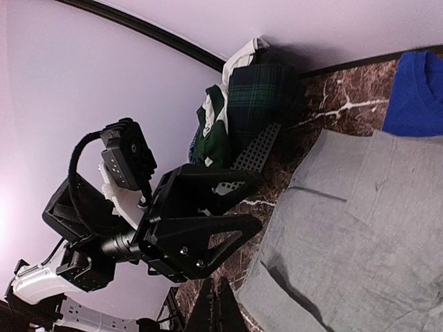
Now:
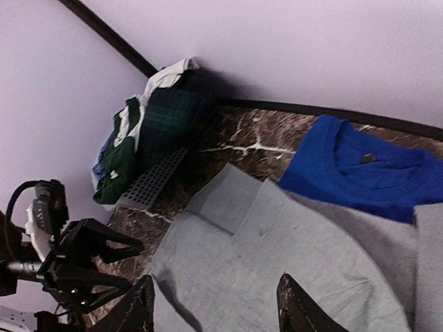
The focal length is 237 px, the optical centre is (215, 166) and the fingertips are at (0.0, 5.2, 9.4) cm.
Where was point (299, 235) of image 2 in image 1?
[419, 176]
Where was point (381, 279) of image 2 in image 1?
out of view
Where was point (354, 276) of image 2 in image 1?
out of view
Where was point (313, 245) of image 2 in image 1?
[437, 182]
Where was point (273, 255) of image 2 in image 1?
[393, 209]
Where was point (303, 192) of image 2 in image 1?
[409, 134]
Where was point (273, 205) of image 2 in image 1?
[385, 153]
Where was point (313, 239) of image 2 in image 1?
[435, 176]
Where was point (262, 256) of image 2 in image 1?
[382, 214]
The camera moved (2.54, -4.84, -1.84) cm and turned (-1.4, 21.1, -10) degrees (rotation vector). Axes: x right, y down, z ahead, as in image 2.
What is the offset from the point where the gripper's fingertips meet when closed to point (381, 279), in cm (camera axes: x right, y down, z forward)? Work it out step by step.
Same point in image 1: out of view, so can't triangulate
Estimated depth ≈ 19.2 cm
Right of the camera ≈ 17.9 cm
Down from the camera ≈ 12.2 cm
From the fingertips = (right, down, depth) − fingertips = (17.9, 12.2, 19.2) − (0.0, 5.2, 9.4) = (17.9, 7.0, 9.8) cm
Between the fingers? no
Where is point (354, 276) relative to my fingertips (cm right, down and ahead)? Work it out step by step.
Same point in image 1: out of view, so can't triangulate
Estimated depth ≈ 21.2 cm
Right of the camera ≈ 15.4 cm
Down from the camera ≈ 12.1 cm
From the fingertips = (right, down, depth) − fingertips = (15.4, 12.1, 21.2) − (0.0, 5.2, 9.4) = (15.4, 6.9, 11.8) cm
Between the fingers? no
